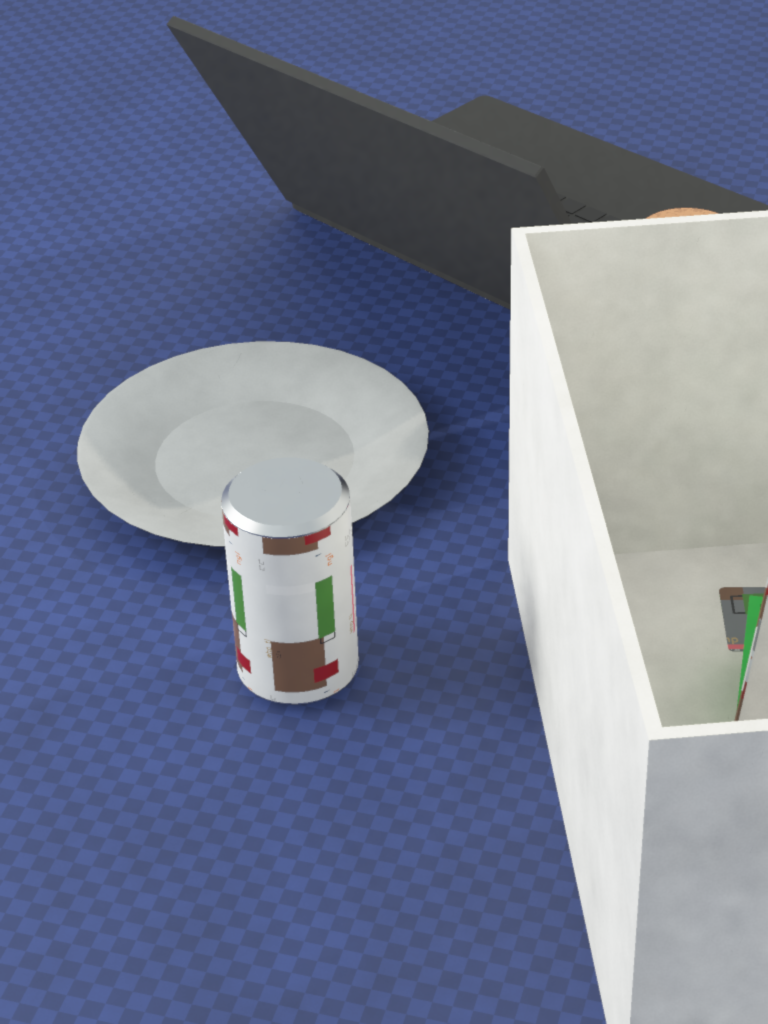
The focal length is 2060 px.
In camera coordinates, the surface at x=658, y=182 has a depth of 1.5 metres.
In camera coordinates, the plate at x=243, y=420 has a depth of 1.3 metres.
In camera coordinates, the can at x=291, y=579 has a depth of 1.0 metres.
In camera coordinates, the surface at x=742, y=614 has a depth of 1.1 metres.
